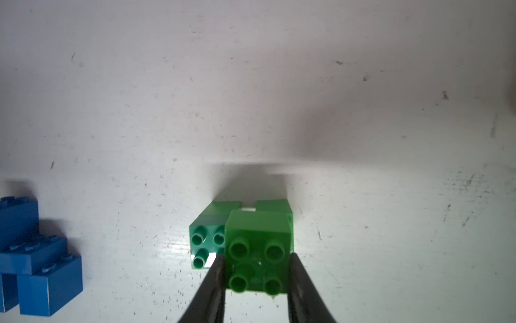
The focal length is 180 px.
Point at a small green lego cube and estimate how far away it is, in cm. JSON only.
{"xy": [258, 233], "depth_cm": 8.5}
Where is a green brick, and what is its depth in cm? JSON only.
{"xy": [271, 205], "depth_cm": 17.4}
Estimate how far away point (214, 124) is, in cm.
18.4
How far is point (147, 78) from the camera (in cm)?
18.4
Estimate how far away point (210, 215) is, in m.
0.151
